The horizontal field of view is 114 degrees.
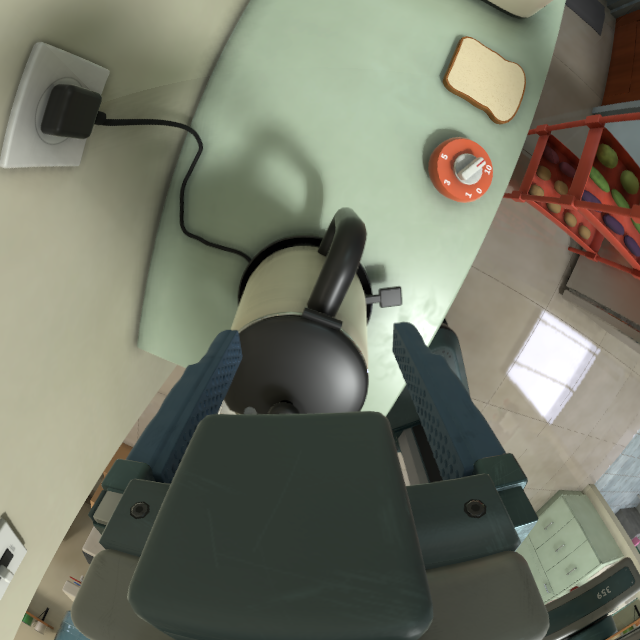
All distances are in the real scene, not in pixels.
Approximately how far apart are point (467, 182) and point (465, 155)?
0.034 metres

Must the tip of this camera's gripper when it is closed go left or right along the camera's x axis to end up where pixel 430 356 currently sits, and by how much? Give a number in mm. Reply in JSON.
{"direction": "right", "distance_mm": 48}

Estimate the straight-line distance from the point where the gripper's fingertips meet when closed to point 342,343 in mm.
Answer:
61

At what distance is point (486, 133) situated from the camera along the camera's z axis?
0.349m

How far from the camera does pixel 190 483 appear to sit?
0.035 m

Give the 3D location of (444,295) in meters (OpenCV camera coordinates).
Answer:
(0.180, -0.035, 0.440)

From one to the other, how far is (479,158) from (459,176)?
35 millimetres

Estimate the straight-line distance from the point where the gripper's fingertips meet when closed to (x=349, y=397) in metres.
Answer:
0.091

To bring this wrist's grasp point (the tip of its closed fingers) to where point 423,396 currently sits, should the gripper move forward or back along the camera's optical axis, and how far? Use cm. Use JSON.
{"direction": "back", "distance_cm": 5.9}

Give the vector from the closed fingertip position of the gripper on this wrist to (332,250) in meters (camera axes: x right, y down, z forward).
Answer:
(0.011, -0.059, 0.052)

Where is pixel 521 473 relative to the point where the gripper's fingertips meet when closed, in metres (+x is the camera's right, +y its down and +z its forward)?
(0.053, 0.028, -0.105)

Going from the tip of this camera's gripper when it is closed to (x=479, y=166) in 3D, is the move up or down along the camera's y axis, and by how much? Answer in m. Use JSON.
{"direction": "up", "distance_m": 0.194}

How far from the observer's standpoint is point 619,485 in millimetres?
2125

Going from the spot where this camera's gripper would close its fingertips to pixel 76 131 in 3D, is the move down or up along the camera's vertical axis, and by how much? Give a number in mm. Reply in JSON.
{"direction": "up", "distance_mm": 137}

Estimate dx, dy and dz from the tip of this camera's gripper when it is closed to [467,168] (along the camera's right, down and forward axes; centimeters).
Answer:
(17.7, -19.0, 15.6)

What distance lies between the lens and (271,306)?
0.241 metres

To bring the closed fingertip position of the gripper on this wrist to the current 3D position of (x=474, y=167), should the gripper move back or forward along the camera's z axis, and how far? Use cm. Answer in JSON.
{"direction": "forward", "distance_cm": 15.4}

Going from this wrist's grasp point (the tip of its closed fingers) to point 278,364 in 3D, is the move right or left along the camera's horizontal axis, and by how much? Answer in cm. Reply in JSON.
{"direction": "left", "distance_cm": 2.8}

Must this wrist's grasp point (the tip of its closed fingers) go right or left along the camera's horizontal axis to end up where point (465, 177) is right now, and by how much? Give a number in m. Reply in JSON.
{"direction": "right", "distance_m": 0.174}

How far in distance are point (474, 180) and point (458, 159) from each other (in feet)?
0.110
